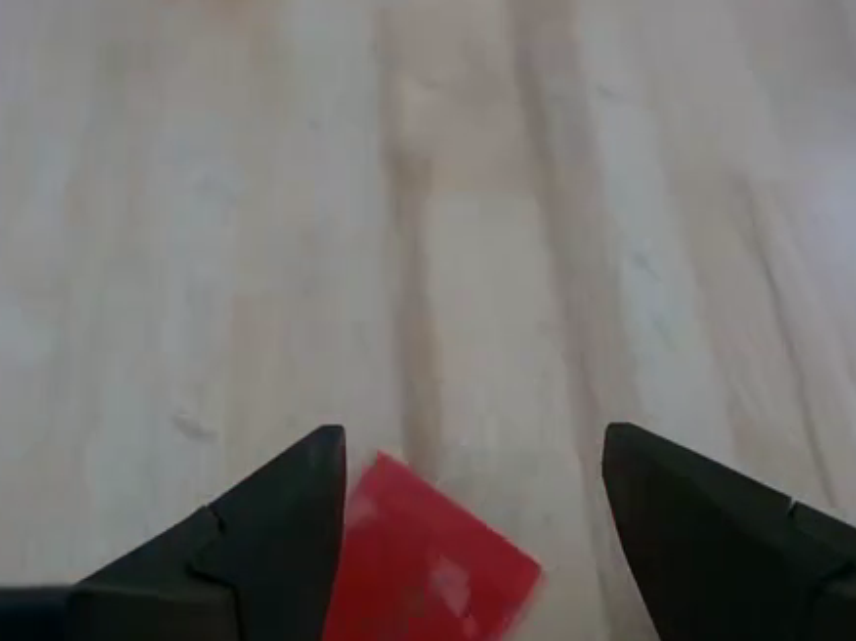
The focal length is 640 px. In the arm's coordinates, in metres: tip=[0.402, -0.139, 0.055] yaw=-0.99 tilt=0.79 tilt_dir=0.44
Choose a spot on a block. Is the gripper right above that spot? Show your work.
Block: pixel (423, 575)
Going straight down, the gripper lands at: (439, 483)
Offset right in the image ≈ -0.004 m
Offset up in the image ≈ -0.019 m
Image right, in the arm's axes = (cos(yaw), sin(yaw)) = (cos(-0.99), sin(-0.99)) = (0.549, -0.836)
Image up, in the arm's axes = (-sin(yaw), cos(yaw)) = (0.836, 0.549)
Move = offset right × image right + offset up × image up = -0.004 × (0.549, -0.836) + (-0.019) × (0.836, 0.549) = (-0.018, -0.007) m
Goal = tip + move = (0.402, -0.139) + (-0.018, -0.007) = (0.384, -0.146) m
Distance to move = √((-0.018)² + (-0.007)²) = 0.019 m
Lined up (within 0.02 m)? 0.019 < 0.02, so yes
